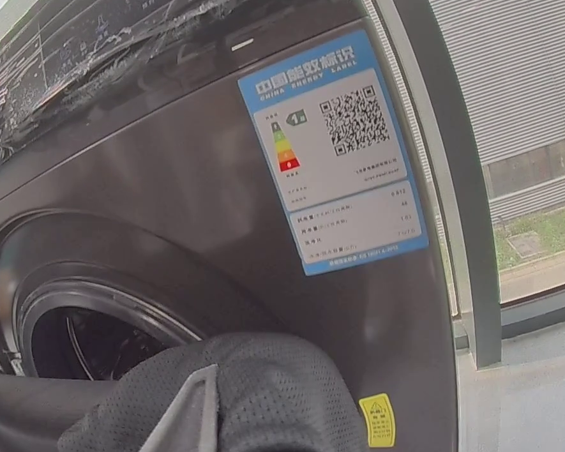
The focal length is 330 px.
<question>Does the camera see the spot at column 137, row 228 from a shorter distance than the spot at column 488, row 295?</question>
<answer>Yes</answer>
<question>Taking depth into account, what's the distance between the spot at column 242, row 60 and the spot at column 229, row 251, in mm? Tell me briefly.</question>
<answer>Close to 106 millimetres.</answer>
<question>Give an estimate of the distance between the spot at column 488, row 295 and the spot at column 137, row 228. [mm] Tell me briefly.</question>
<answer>Looks like 774 millimetres.</answer>
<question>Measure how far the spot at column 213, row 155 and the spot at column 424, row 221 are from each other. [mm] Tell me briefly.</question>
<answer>I get 115 millimetres.</answer>
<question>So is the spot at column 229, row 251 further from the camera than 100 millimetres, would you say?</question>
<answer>Yes</answer>
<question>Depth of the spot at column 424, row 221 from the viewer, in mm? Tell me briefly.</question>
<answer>It's 165 millimetres away.</answer>
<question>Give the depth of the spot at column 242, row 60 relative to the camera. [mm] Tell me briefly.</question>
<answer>Somewhere near 153 millimetres.</answer>
